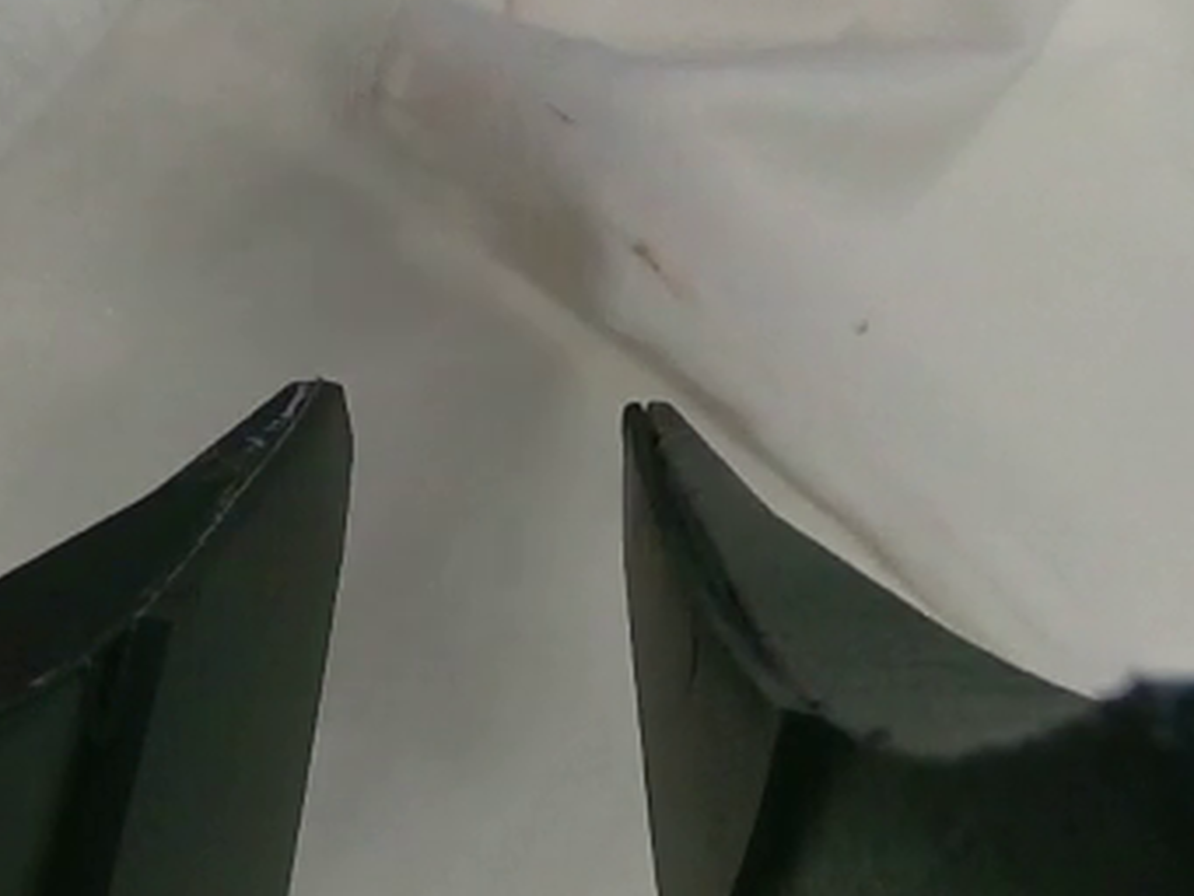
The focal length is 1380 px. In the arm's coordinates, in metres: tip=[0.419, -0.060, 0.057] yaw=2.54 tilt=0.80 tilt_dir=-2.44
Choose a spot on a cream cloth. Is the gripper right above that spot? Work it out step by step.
Cream cloth: pixel (971, 145)
Spot straight below the gripper: (424, 369)
Offset right in the image ≈ 0.078 m
Offset up in the image ≈ 0.029 m
Image right, in the arm's axes = (cos(yaw), sin(yaw)) = (cos(2.54), sin(2.54)) = (-0.824, 0.566)
Image up, in the arm's axes = (-sin(yaw), cos(yaw)) = (-0.566, -0.824)
Move = offset right * image right + offset up * image up = 0.078 * (-0.824, 0.566) + 0.029 * (-0.566, -0.824) = (-0.081, 0.020) m
Goal = tip + move = (0.419, -0.060) + (-0.081, 0.020) = (0.338, -0.040) m
Length of the move = sqrt((-0.081)^2 + 0.020^2) = 0.083 m
Lined up (within 0.02 m)? 0.083 >= 0.02, so no
